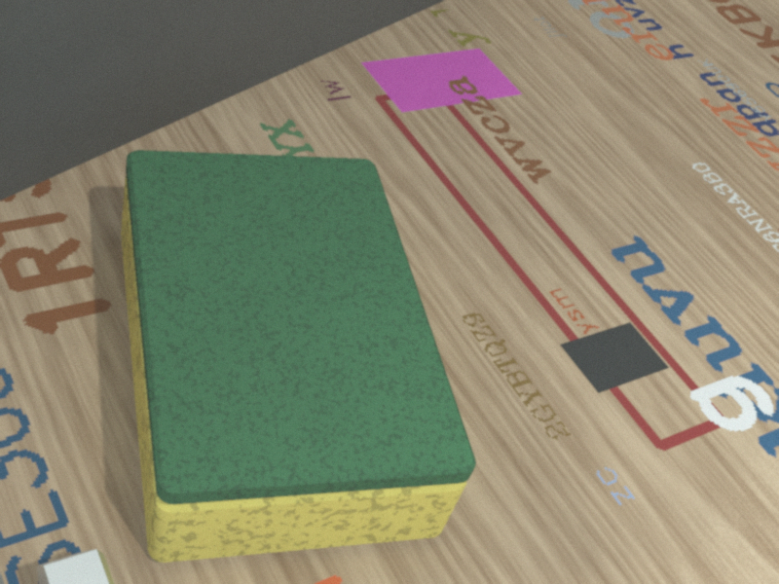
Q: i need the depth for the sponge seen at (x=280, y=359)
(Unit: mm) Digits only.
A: 228
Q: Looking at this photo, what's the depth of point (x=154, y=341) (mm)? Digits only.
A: 223
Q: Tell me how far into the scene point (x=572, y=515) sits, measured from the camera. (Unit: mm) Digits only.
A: 255
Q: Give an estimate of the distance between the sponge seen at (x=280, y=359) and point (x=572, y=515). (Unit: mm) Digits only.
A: 85
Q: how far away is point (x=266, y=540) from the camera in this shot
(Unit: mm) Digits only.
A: 221
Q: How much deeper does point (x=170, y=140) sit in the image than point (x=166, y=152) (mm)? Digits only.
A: 51
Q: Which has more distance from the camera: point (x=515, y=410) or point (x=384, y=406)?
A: point (x=515, y=410)
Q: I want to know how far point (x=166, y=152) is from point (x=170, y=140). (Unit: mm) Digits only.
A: 53
